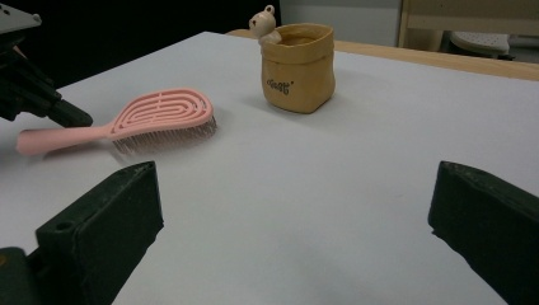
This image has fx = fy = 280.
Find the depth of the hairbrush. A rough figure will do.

Around 12 in.

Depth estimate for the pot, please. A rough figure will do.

11 in, roughly.

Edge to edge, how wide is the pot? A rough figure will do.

Close to 3 in.

